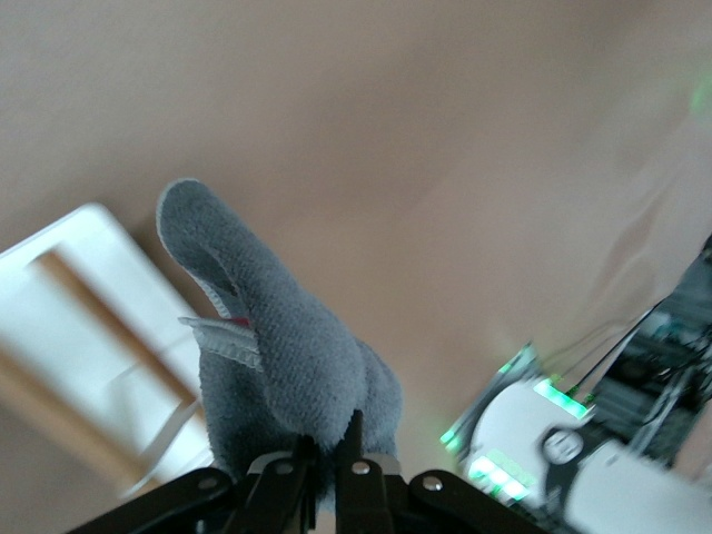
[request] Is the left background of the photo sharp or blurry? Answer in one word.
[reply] Blurry
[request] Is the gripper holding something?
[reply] Yes, the gripper is holding a piece of fabric.
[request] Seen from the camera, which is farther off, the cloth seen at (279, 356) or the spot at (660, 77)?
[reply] the spot at (660, 77)
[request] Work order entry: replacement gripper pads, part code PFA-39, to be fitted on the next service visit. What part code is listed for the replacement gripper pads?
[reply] Part code PFA-39
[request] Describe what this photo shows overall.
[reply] A black gripper holds up a folded grey-blue fabric item in front of a plain beige surface. To the right is a white and dark mechanical device with glowing green lights. To the left is a blurry white panel with brown bars across it.
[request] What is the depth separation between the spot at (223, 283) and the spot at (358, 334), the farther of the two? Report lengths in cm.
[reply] about 29.9 centimetres
